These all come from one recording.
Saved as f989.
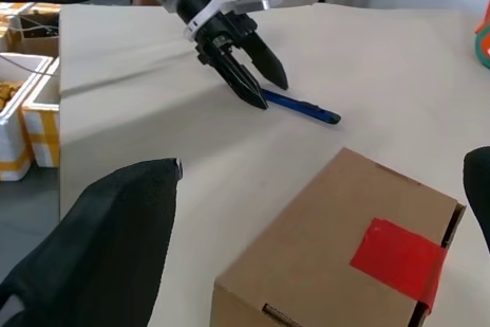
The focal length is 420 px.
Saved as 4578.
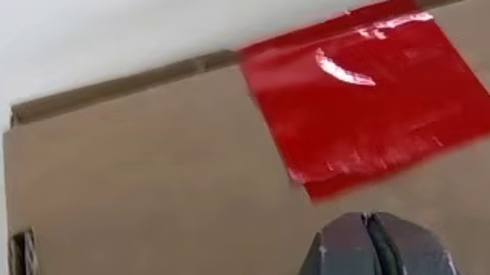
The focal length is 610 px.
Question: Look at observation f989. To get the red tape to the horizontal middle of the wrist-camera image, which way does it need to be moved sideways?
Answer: left

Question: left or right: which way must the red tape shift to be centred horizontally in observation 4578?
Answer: left

